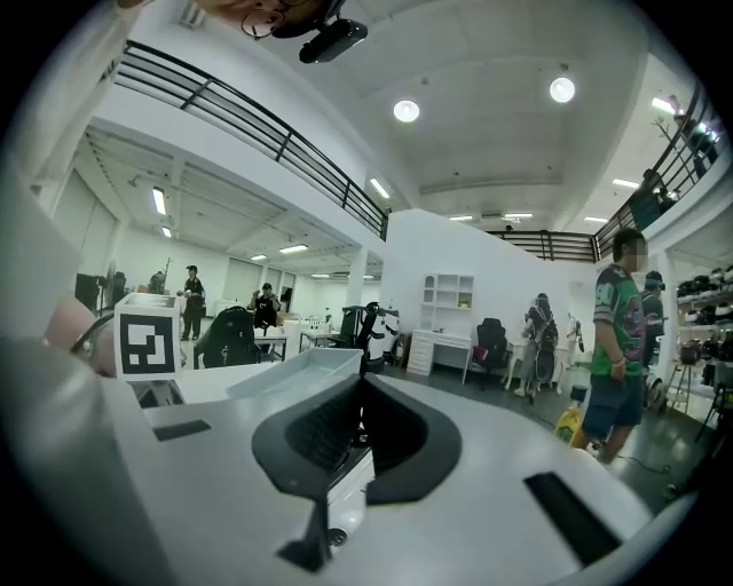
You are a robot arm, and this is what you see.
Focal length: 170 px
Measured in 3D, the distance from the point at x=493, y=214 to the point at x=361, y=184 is 18.2 feet.
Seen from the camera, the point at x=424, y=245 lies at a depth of 11.7 feet.
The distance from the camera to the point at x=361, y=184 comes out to 12.3 feet.
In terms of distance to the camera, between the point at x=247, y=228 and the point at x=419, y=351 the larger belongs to the point at x=247, y=228.
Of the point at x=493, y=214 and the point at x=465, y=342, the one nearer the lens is the point at x=465, y=342.
